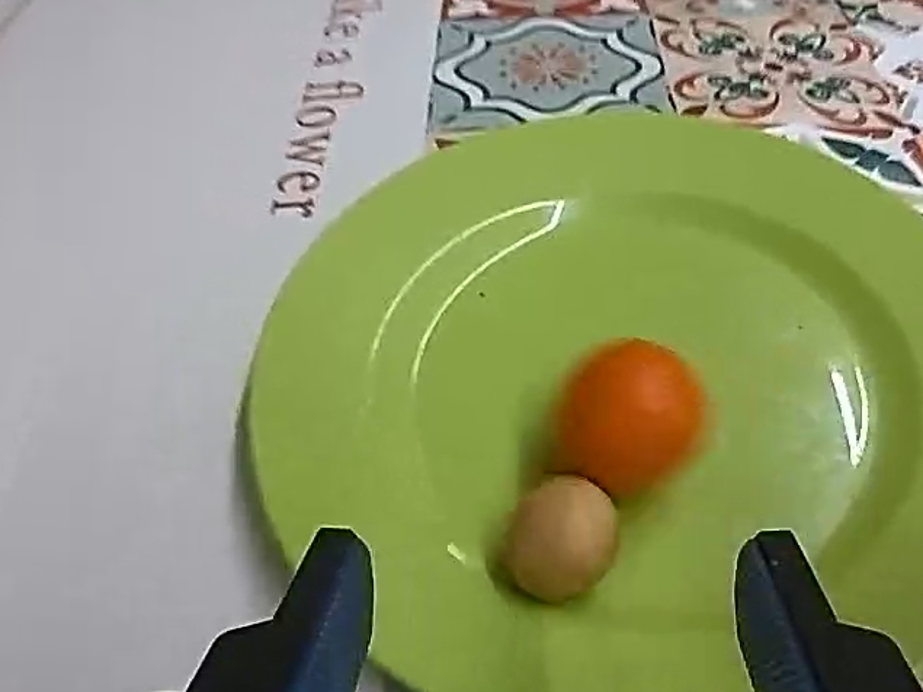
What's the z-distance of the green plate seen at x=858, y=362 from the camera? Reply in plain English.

The range from the camera to the green plate seen at x=858, y=362 is 10.1 inches.

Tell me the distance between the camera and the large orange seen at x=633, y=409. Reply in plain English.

The large orange seen at x=633, y=409 lies at roughly 8.5 inches from the camera.

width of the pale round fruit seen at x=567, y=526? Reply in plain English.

The width of the pale round fruit seen at x=567, y=526 is 1.0 inches.

